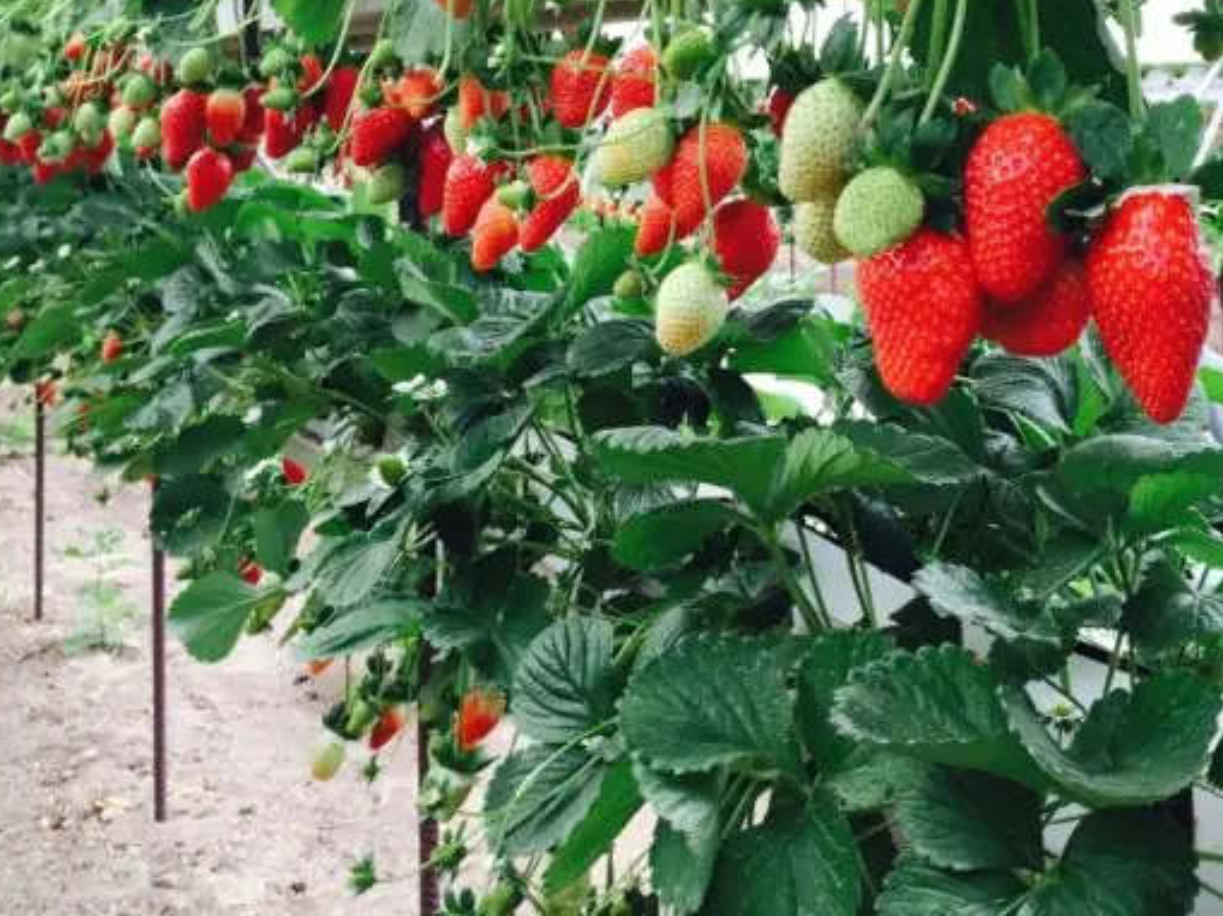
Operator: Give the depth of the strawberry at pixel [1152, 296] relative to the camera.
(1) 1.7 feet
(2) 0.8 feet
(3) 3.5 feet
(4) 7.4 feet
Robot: 1
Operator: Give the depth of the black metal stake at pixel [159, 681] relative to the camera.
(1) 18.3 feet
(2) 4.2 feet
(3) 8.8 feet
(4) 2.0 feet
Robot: 3
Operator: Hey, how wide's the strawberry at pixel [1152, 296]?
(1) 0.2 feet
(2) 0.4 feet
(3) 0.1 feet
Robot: 3
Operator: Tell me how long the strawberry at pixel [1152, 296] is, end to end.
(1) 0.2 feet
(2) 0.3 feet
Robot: 1
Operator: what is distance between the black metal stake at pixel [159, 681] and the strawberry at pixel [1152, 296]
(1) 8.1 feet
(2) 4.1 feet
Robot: 1
